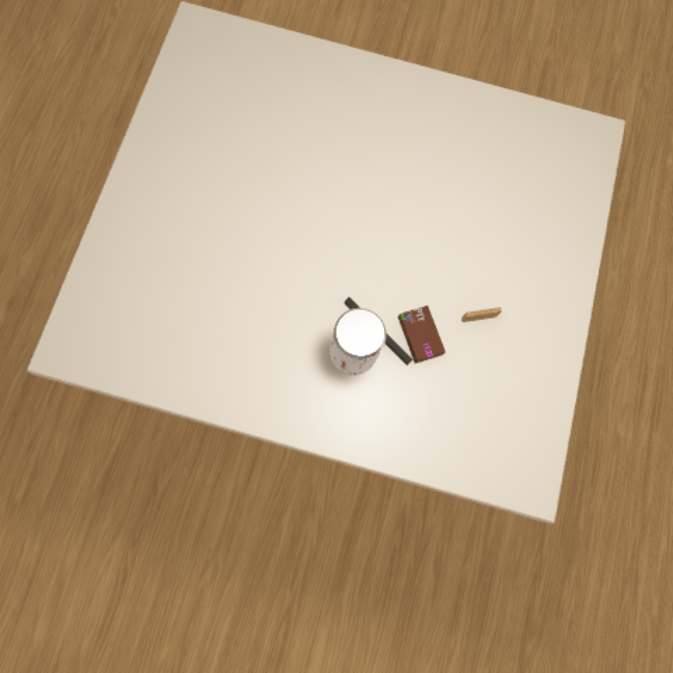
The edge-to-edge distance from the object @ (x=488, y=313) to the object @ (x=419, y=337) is 1.9 inches.
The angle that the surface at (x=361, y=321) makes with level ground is 0°.
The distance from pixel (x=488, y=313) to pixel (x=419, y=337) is 4.4 inches.
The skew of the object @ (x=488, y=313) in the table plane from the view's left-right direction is 10°.
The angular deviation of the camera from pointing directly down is 16°.
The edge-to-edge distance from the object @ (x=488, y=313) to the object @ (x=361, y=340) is 5.6 inches.
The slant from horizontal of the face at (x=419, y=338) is 0°.
